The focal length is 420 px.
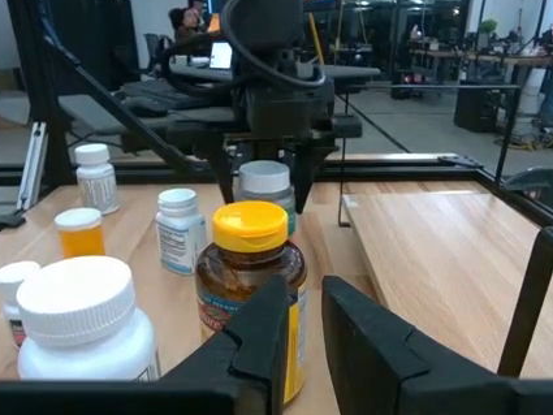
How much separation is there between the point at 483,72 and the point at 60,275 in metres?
4.734

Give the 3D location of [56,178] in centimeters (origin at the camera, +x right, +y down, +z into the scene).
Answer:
(-38.5, -5.0, 72.9)

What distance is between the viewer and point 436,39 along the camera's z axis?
4414mm

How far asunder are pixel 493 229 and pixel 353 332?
0.435m

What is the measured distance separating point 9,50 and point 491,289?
524.6cm

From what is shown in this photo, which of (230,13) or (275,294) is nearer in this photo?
(275,294)

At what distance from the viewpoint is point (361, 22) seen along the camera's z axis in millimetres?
4369

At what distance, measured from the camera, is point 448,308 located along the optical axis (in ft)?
1.059

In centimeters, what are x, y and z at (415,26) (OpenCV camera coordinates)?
(142.8, -185.8, 439.4)

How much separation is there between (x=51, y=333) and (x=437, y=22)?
4935 millimetres

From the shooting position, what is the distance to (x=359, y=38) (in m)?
4.430

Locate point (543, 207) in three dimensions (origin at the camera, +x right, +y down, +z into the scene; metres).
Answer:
(0.371, 0.000, 0.591)

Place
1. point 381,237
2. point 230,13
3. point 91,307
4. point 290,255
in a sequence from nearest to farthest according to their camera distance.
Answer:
point 91,307 < point 290,255 < point 230,13 < point 381,237

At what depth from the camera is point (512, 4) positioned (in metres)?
4.151

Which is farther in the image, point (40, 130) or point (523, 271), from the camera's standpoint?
point (40, 130)

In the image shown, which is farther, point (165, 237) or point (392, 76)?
point (392, 76)

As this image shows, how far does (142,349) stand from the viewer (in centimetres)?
20.5

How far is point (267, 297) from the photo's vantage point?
9.0 cm

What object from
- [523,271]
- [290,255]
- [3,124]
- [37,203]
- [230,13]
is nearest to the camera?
[290,255]

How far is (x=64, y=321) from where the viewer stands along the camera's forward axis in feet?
0.581

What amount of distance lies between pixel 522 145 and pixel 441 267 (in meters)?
3.926

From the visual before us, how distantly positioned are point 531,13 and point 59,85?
4.672 metres

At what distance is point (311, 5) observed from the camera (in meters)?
1.104
